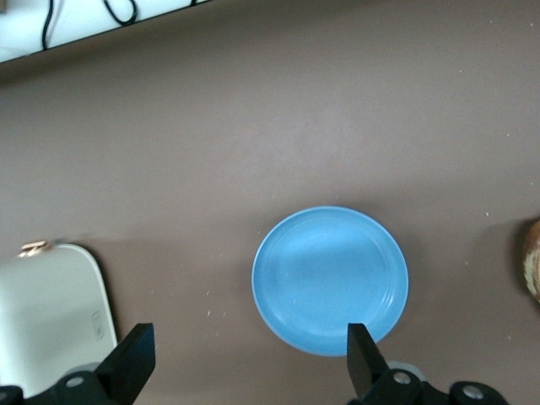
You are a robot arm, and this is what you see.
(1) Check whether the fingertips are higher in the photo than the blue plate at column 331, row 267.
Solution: No.
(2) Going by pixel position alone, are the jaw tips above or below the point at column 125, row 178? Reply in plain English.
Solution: In the photo, the jaw tips are below the point at column 125, row 178.
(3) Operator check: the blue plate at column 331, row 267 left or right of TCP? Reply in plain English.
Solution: The blue plate at column 331, row 267? right.
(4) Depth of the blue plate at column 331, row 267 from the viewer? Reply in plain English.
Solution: Around 43.2 centimeters.
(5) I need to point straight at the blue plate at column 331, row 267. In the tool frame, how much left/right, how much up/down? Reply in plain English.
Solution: It's 8.7 centimeters right and 4.3 centimeters down in the gripper's frame.
